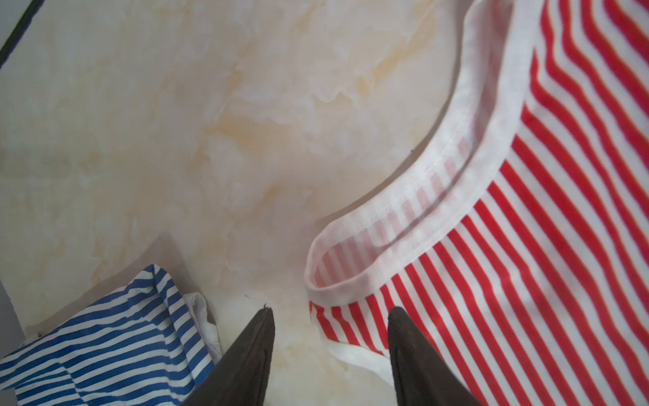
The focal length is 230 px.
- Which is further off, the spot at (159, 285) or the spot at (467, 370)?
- The spot at (159, 285)
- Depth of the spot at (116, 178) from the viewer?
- 18.2 centimeters
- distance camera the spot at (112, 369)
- 16.5 centimeters
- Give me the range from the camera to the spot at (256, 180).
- 14.8 centimeters
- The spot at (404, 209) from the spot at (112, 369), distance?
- 23.2 centimeters
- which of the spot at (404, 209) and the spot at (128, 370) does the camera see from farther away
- The spot at (128, 370)
